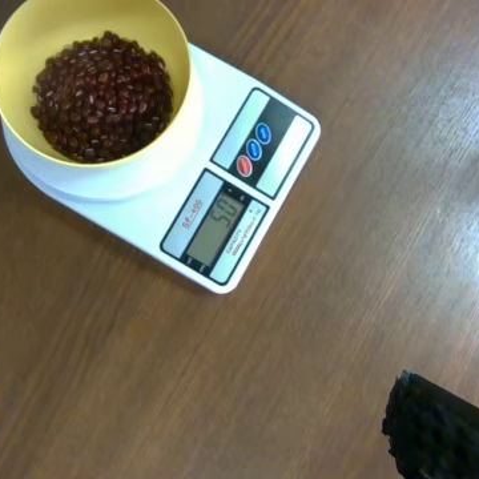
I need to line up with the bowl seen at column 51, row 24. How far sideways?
9.4 cm left, roughly.

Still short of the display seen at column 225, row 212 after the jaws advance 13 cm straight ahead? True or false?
True

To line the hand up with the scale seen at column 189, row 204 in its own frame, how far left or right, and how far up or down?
The alignment correction needed for the scale seen at column 189, row 204 in the gripper's frame is 0.4 cm left and 4.1 cm down.

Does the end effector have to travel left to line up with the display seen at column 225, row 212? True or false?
False

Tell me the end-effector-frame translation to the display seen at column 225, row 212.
It's 2.2 cm right, 4.8 cm down and 22.0 cm forward in the gripper's frame.

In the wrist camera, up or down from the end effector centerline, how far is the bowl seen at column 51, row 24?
About 7.5 cm up.

